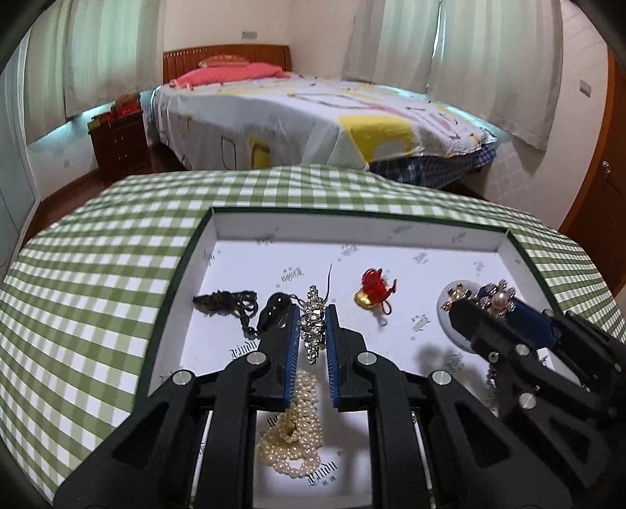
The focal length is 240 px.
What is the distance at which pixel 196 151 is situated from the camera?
32.50 inches

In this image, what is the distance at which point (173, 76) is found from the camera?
1.36 meters

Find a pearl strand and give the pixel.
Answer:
(295, 435)

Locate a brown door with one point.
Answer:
(610, 157)

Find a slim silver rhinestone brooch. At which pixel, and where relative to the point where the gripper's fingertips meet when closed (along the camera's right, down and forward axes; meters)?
[313,327], offset (0.001, 0.004, -0.008)

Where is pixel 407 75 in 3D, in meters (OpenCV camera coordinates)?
(0.655, -1.233, 1.242)

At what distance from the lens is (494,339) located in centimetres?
7.8

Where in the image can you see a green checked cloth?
(98,274)

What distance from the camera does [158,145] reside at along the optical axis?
165.7 centimetres

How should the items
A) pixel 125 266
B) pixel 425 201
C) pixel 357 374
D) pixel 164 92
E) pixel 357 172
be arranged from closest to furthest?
pixel 357 374 < pixel 125 266 < pixel 425 201 < pixel 357 172 < pixel 164 92

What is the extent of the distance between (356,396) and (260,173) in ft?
1.00

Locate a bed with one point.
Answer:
(313, 114)

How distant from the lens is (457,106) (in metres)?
1.12

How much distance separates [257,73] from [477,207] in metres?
1.88

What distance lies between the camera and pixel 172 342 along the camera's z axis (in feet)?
0.40

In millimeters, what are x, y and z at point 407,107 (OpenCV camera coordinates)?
(373, -578, 775)

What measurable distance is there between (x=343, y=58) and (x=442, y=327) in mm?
2277

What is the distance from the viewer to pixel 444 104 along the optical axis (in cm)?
119.4

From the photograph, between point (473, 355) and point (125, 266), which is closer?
point (473, 355)

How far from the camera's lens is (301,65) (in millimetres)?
1950

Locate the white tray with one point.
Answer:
(391, 229)

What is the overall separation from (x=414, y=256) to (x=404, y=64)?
1.73 meters

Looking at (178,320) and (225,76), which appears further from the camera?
(225,76)
